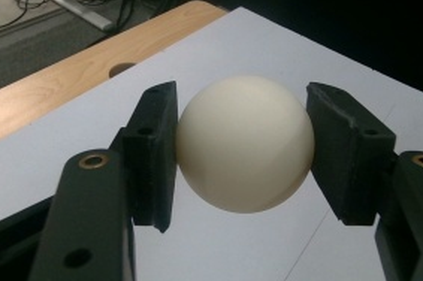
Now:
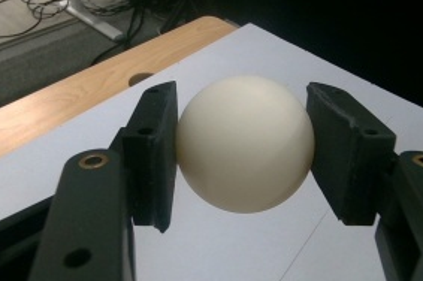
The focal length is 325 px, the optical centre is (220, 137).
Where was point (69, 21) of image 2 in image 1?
[56, 11]
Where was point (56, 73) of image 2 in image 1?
[43, 66]
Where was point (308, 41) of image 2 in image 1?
[303, 26]
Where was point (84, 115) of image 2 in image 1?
[57, 111]
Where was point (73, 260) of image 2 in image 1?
on the gripper
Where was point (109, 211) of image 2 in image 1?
on the gripper
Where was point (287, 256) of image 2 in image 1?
[284, 265]
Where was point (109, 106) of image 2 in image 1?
[86, 101]
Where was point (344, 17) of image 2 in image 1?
[340, 0]
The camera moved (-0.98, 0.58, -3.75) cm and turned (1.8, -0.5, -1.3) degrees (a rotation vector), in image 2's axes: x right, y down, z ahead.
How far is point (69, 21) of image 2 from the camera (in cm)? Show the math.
Match in image 1: (56, 11)
Lens distortion: small
Corrected for the turn = (56, 11) rotated by (-1.8, 0.5, 1.3) degrees = (64, 20)
Disparity in x = 64 - 69 = -5 px, too small to triangulate
Depth: about 187.2 cm
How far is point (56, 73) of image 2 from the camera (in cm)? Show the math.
Match in image 1: (43, 66)
Lens distortion: small
Corrected for the turn = (43, 66) rotated by (-1.8, 0.5, 1.3) degrees = (49, 73)
Disparity in x = 49 - 56 = -7 px, too small to triangulate
Depth: about 153.2 cm
